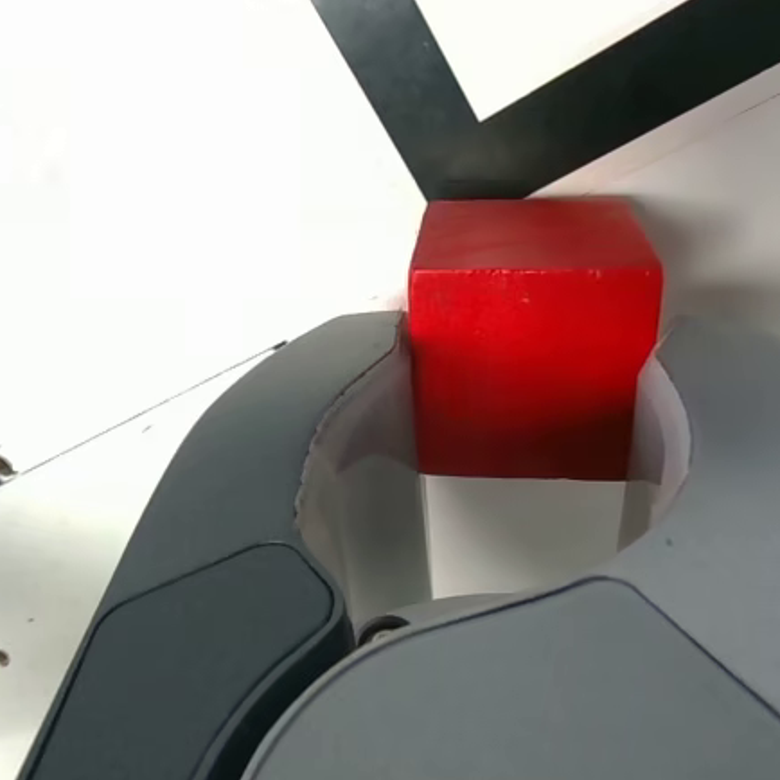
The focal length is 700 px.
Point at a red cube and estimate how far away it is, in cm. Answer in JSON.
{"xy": [532, 293], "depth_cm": 10.6}
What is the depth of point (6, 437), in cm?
21.6
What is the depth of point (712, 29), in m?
0.130
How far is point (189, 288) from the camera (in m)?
0.177
